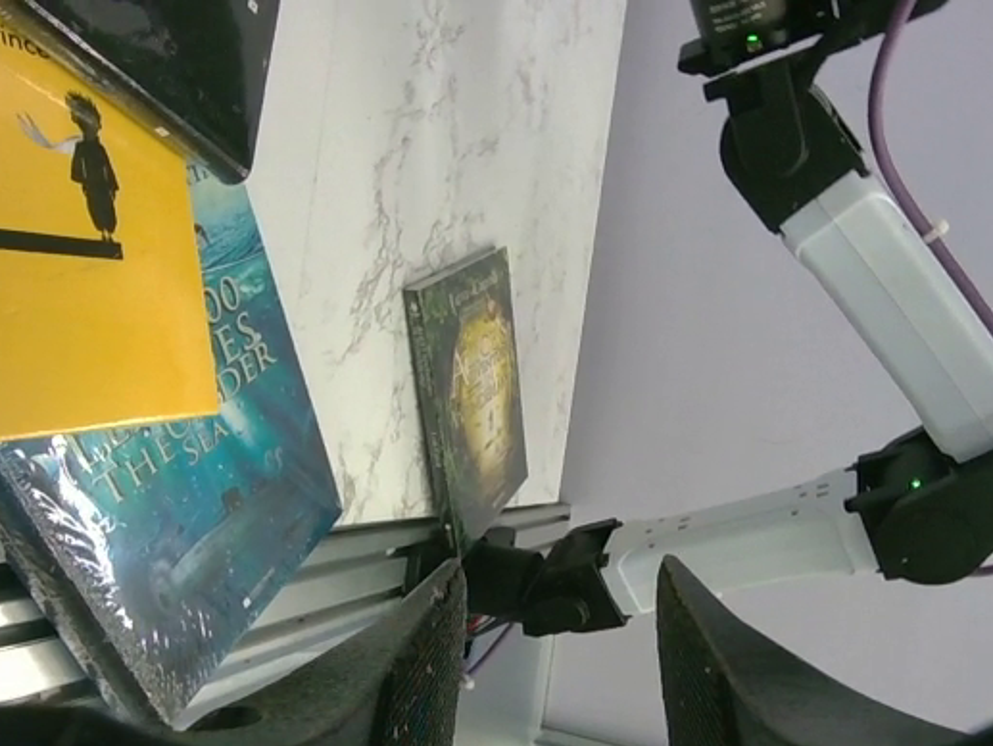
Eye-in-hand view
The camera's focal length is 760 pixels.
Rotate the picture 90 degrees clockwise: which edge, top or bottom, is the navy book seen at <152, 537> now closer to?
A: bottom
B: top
B
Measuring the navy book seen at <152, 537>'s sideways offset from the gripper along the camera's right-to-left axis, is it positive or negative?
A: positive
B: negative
A
